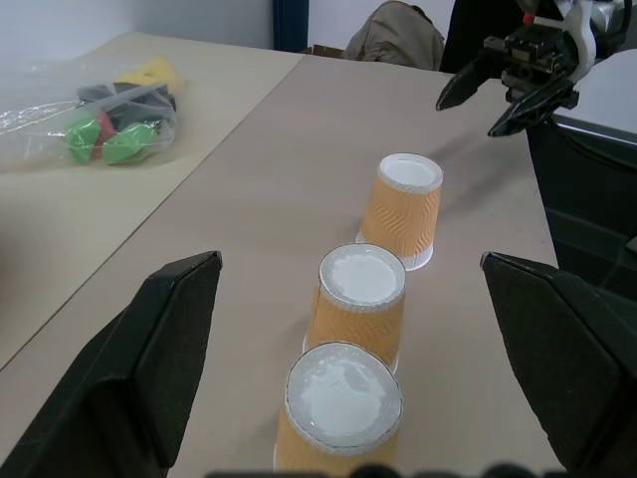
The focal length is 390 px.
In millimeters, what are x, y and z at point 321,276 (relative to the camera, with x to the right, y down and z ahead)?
(1, 20, 222)

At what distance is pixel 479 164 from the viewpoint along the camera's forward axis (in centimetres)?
47.4

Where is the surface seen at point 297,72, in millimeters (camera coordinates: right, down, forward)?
(-39, -297, 687)

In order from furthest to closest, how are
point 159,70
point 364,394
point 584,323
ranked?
point 159,70
point 364,394
point 584,323

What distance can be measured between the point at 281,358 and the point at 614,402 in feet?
0.75

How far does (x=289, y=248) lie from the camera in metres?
0.35

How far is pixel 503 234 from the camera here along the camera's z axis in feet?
1.25

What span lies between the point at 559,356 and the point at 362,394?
0.11m

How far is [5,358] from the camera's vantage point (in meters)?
0.26

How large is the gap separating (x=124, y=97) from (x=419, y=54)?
0.97 metres

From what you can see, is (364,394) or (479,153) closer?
(364,394)

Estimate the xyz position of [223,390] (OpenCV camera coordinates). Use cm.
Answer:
(-6.2, 9.7, 25.1)

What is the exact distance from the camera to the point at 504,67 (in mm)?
357

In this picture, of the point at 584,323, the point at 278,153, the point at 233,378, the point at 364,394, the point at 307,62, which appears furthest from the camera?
the point at 307,62

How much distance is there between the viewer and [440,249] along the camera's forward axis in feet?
1.18

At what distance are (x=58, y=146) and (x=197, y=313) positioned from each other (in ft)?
1.43

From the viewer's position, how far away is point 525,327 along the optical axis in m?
0.08

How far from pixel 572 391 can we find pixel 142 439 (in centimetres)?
7.5

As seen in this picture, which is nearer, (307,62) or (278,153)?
(278,153)

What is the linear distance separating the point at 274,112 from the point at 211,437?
44.8 cm

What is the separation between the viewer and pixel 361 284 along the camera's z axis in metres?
0.22

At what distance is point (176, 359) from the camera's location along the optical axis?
0.07 meters

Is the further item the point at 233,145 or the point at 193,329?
the point at 233,145
